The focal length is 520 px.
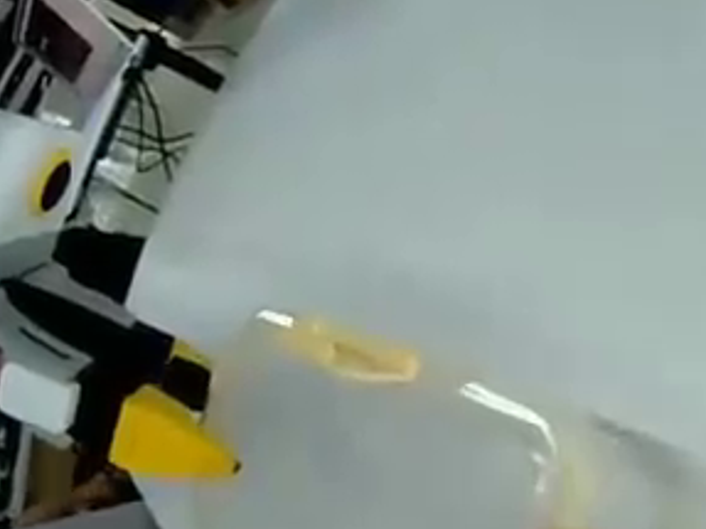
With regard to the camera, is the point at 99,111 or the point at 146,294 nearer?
the point at 146,294

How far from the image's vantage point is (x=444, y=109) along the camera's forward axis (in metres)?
0.304

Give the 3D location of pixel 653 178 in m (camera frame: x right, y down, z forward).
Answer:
(0.116, -0.040, 0.184)

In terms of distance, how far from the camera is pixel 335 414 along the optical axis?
0.876 ft

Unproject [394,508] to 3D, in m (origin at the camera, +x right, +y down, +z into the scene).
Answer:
(0.016, 0.108, 0.214)

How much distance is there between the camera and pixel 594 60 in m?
0.234

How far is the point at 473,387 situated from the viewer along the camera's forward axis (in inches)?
8.19

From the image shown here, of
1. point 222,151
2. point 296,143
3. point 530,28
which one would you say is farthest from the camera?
point 222,151

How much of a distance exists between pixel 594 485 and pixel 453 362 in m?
0.085

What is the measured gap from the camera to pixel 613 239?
0.611 ft

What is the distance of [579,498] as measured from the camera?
0.507ft

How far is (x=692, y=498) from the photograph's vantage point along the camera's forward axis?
0.412 ft

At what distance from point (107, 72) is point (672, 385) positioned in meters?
0.875

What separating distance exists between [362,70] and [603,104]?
23.5cm

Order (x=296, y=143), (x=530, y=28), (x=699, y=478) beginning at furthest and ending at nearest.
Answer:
(x=296, y=143), (x=530, y=28), (x=699, y=478)

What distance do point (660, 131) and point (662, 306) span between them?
8.1 centimetres

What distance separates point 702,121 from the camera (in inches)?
6.94

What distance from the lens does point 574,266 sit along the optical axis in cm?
19.5

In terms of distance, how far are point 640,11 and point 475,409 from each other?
22.4cm

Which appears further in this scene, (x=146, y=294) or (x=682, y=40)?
(x=146, y=294)

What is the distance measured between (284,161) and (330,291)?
0.175 m

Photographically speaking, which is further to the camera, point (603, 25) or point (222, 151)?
point (222, 151)

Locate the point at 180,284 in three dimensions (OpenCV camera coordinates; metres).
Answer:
(-0.181, 0.012, 0.529)
